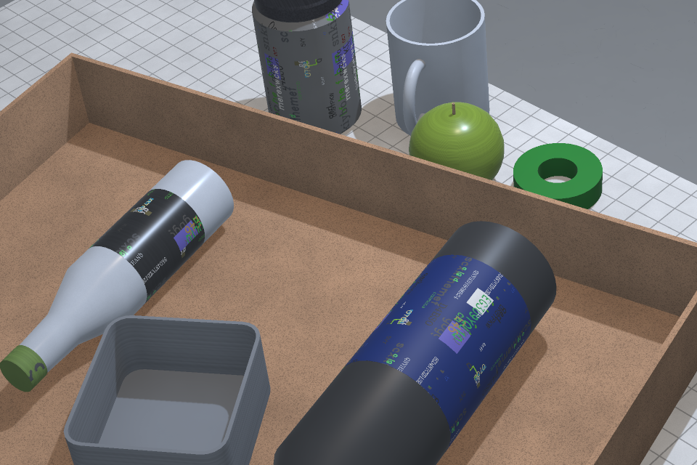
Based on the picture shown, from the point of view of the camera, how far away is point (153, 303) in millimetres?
1218

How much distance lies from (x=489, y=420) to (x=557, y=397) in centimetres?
5.2

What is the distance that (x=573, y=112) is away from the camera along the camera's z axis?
273.3 centimetres

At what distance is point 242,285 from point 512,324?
246mm

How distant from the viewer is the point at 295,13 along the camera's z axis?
1.269 meters

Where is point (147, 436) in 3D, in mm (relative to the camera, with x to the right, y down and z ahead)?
(-142, 144, 1109)

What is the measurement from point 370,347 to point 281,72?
0.348 m

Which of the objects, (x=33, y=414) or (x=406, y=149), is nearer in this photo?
(x=33, y=414)

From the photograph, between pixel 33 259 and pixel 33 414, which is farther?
pixel 33 259

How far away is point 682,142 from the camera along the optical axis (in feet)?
8.669

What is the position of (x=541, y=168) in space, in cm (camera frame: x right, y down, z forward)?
(15.7, -5.2, 127.8)

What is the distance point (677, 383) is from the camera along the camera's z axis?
3.530 ft

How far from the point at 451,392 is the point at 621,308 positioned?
0.649 ft

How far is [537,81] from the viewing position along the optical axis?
2814 mm

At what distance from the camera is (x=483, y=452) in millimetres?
1071

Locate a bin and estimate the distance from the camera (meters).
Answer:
(170, 394), 1.138 meters

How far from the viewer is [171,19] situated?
60.22 inches

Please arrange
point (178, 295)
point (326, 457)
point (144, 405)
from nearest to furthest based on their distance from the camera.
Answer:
1. point (326, 457)
2. point (144, 405)
3. point (178, 295)
